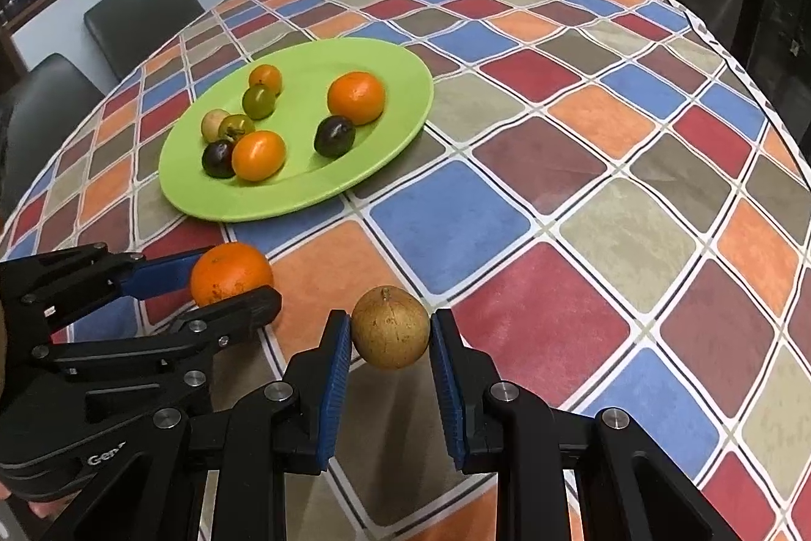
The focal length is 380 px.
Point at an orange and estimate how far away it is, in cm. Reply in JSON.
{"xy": [233, 268], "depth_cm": 15.3}
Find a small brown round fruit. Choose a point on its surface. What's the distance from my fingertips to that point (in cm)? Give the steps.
Where the fingertips would meet: at (393, 323), depth ≈ 12.9 cm
Small brown round fruit: at (389, 323), depth ≈ 10.9 cm
Forward = object depth - fingertip depth = 10.9 - 12.9 = -2.0 cm
Right of the fingertips ≈ -0.1 cm
Down from the fingertips ≈ -0.6 cm
Total distance = √(forward² + right² + down²) = √((-2.0)² + (-0.1)² + (-0.6)²) = 2.1 cm
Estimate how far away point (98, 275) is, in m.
0.128
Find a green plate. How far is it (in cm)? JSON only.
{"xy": [308, 180], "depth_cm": 21.9}
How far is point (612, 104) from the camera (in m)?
0.245
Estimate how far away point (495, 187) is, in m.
0.211
